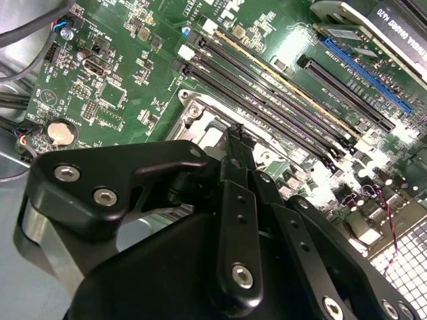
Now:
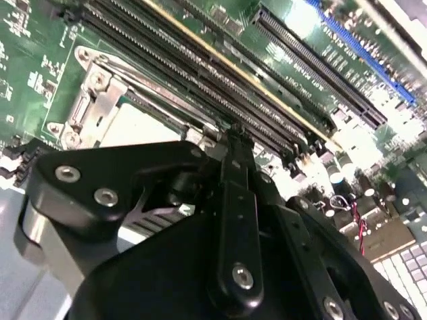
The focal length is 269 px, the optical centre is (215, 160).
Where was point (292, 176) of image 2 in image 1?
[333, 172]
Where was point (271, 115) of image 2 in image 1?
[313, 129]
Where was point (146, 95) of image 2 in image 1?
[227, 121]
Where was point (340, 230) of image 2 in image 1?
[370, 215]
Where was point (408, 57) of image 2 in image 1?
[416, 80]
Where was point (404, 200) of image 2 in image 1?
[414, 187]
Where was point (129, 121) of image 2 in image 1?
[212, 140]
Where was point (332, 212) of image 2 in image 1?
[362, 201]
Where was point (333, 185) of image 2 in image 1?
[361, 178]
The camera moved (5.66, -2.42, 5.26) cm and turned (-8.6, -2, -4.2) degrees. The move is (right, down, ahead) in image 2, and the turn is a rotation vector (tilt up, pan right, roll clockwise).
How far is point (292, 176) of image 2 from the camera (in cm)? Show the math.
Same point in image 1: (333, 172)
Lens distortion: small
Corrected for the turn = (333, 172) rotated by (8.6, 2, 4.2) degrees = (345, 141)
Parallax in x = 345 − 292 = 53 px
Pixels from centre = 345 − 215 = 130 px
Depth = (focal length × move right − pixels from centre × move ahead) / parallax = (269 × 5.66 − 130 × 5.26) / 53 = (1522.54 − 683.8) / 53 = 838.74 / 53 = 15.8 cm
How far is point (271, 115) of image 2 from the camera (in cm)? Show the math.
Same point in image 1: (313, 129)
Lens distortion: small
Corrected for the turn = (313, 129) rotated by (8.6, 2, 4.2) degrees = (330, 94)
Parallax in x = 330 − 271 = 59 px
Pixels from centre = 330 − 215 = 115 px
Depth = (focal length × move right − pixels from centre × move ahead) / parallax = (269 × 5.66 − 115 × 5.26) / 59 = (1522.54 − 604.9) / 59 = 917.64 / 59 = 15.6 cm
